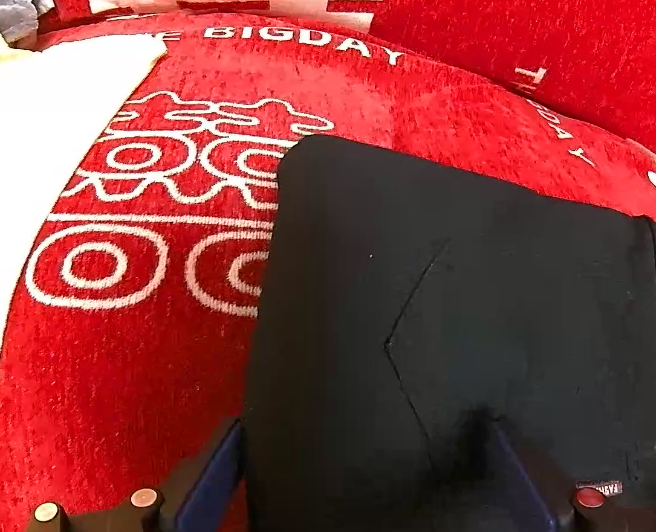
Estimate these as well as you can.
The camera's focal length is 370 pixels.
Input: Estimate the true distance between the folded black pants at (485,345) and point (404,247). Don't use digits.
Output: Four centimetres.
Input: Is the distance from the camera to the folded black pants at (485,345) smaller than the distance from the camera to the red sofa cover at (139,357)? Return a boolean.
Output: True
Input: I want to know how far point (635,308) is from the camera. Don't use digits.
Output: Twelve centimetres.
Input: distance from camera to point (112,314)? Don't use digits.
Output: Fifteen centimetres.
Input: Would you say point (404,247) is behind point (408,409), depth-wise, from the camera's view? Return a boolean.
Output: True
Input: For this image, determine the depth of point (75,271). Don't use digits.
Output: Fifteen centimetres.
